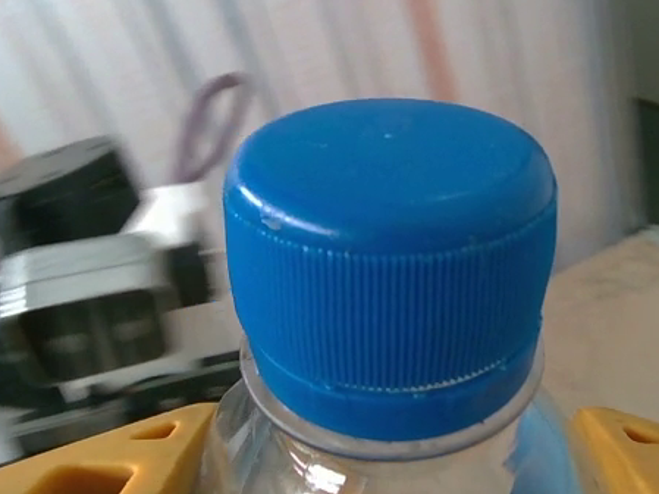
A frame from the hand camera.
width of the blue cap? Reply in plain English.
To grasp the blue cap, the gripper must open about 4.0 centimeters.
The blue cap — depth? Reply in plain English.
The blue cap sits 6.2 centimeters from the camera.
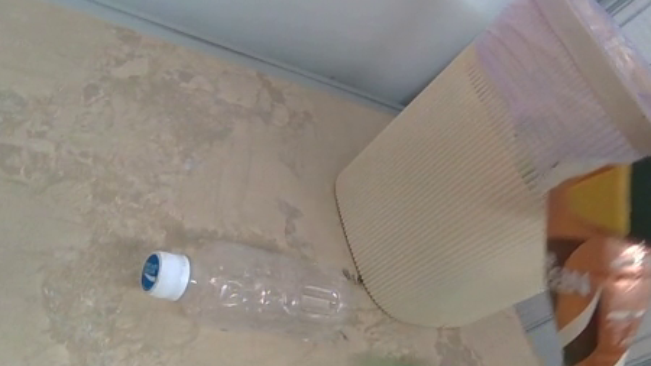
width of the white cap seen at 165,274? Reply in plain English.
To grasp the white cap seen at 165,274, the gripper must open about 3.1 centimeters.
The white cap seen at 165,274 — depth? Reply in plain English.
The white cap seen at 165,274 sits 36.5 centimeters from the camera.
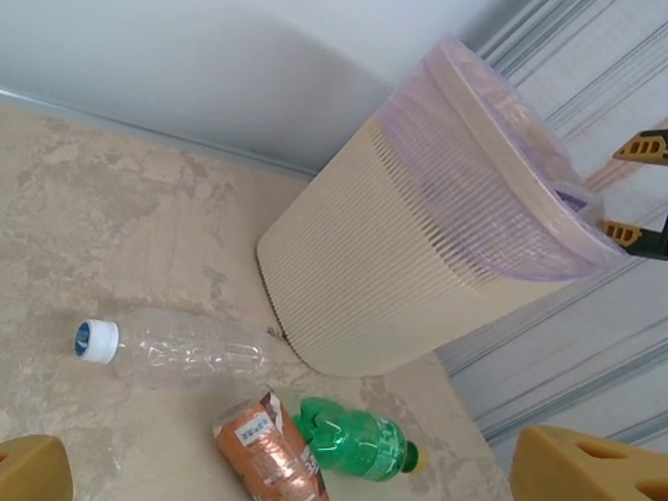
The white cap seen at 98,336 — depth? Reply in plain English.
The white cap seen at 98,336 sits 38.1 centimeters from the camera.
